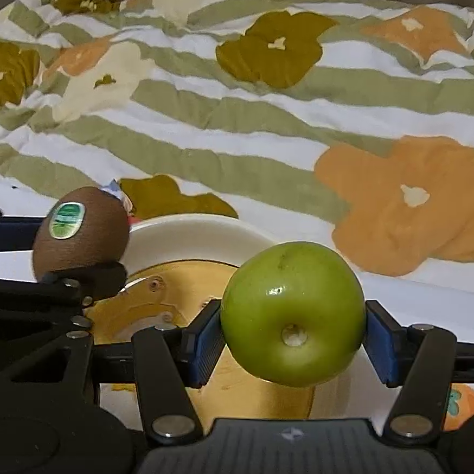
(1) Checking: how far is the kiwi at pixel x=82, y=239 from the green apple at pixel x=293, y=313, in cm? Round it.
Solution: Looks like 11 cm.
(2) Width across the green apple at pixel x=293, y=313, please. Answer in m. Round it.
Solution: roughly 0.05 m
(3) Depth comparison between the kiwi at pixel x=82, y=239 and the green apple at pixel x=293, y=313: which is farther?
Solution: It would be the kiwi.
